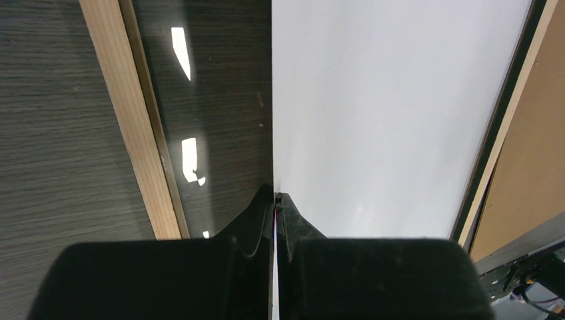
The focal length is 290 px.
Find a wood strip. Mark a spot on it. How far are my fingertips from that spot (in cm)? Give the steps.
Where the fingertips would meet: at (276, 196), depth: about 14.9 cm
Wood strip: at (112, 26), depth: about 12.3 cm
Forward = object depth - fingertip depth = 12.3 - 14.9 = -2.6 cm
Right of the fingertips: about -7.0 cm
Down from the fingertips: about -7.6 cm
Distance = sqrt(forward^2 + right^2 + down^2) = sqrt((-2.6)^2 + (-7.0)^2 + (-7.6)^2) = 10.7 cm
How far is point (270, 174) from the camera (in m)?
0.218
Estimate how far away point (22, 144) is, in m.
0.146
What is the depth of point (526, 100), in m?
0.308
